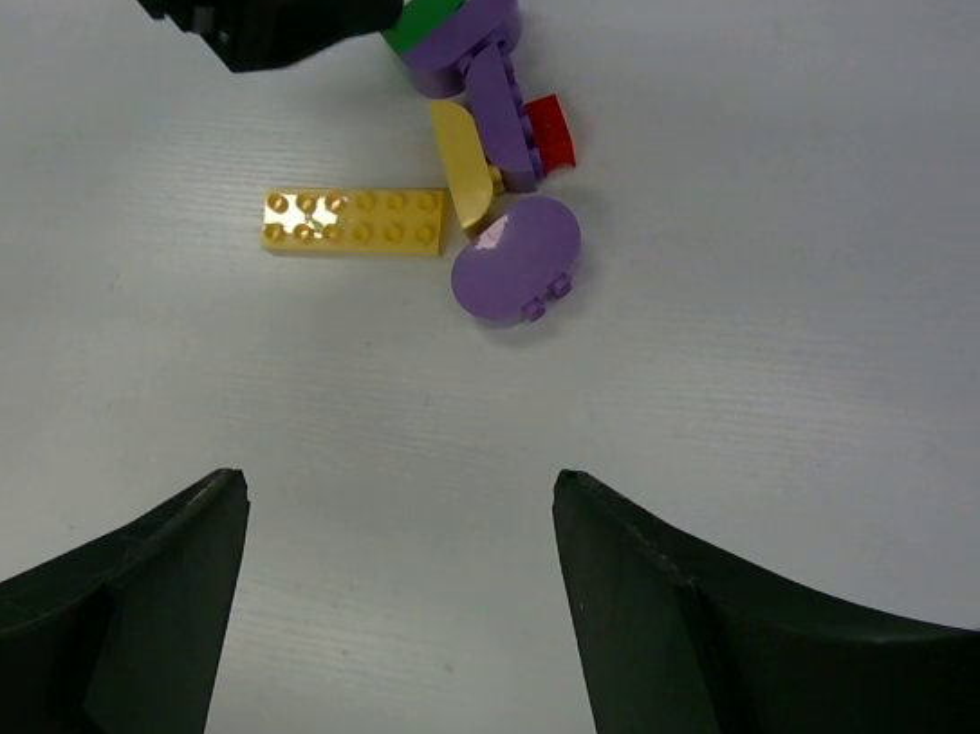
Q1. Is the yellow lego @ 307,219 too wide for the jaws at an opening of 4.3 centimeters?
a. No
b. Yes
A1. a

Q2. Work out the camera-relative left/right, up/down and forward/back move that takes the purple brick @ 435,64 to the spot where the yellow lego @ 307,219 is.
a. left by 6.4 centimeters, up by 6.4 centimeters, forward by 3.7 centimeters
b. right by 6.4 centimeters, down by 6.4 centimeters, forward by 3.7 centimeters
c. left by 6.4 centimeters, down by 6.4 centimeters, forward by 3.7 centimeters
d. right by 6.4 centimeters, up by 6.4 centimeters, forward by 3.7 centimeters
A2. c

